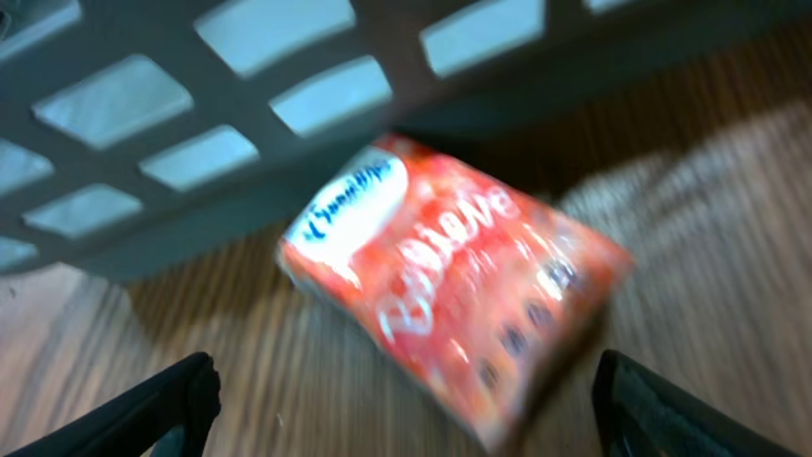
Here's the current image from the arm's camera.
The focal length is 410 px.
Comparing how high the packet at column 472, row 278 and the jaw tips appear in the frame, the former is higher.
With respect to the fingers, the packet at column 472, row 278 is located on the right.
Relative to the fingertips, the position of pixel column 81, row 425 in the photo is lower.
